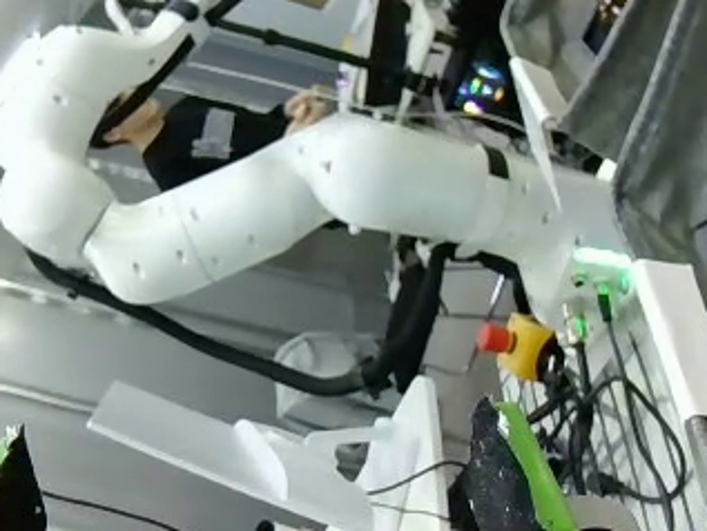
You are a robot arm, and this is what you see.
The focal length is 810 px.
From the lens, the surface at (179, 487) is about 115 inches away.
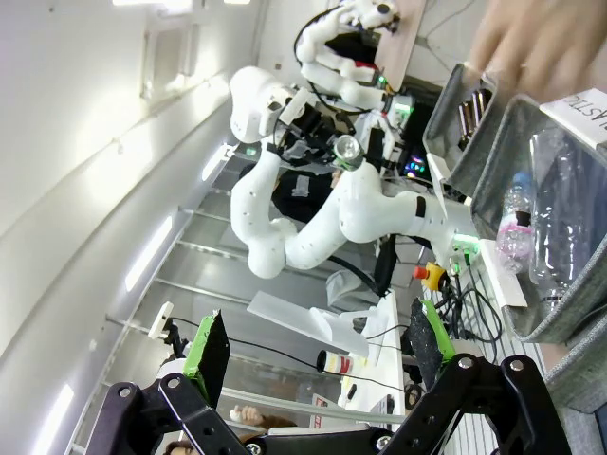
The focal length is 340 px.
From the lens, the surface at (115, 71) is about 76 inches away.
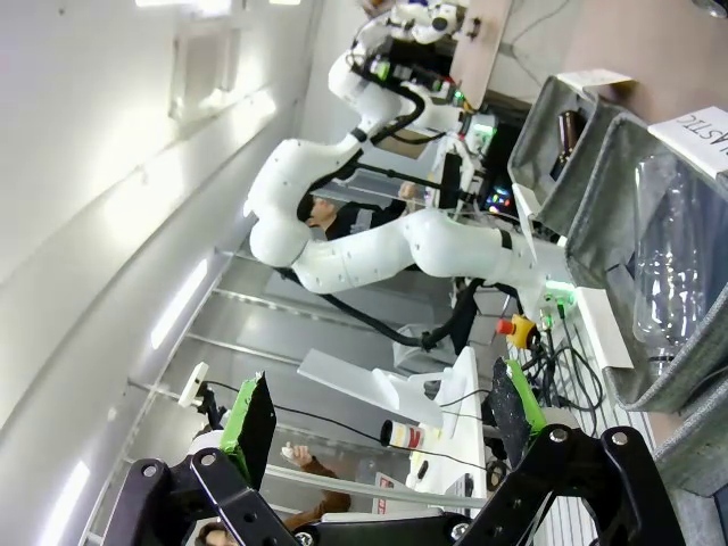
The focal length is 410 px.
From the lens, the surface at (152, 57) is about 77 inches away.
